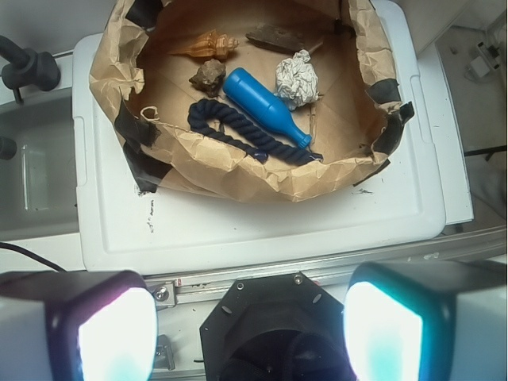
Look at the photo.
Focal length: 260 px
Tell me the width of the blue bottle @ (266, 105) in the real world.
[A] 1.0 cm
[B] 2.2 cm
[C] 1.5 cm
[D] 3.2 cm
[D] 3.2 cm
What does the white paper @ (297, 77) measure across?
[A] 8.7 cm
[B] 4.3 cm
[B] 4.3 cm
So how long's the blue bottle @ (266, 105)?
[A] 6.9 cm
[B] 11.4 cm
[C] 2.5 cm
[D] 4.1 cm
[B] 11.4 cm
Range to the brown paper-lined basket @ (238, 171)?
[A] 18.6 cm
[B] 10.3 cm
[A] 18.6 cm
In three-dimensional space, how far apart are the white paper @ (297, 77) and the blue bottle @ (266, 105)?
[A] 20.1 cm
[B] 43.4 cm
[C] 9.3 cm
[D] 4.3 cm
[D] 4.3 cm
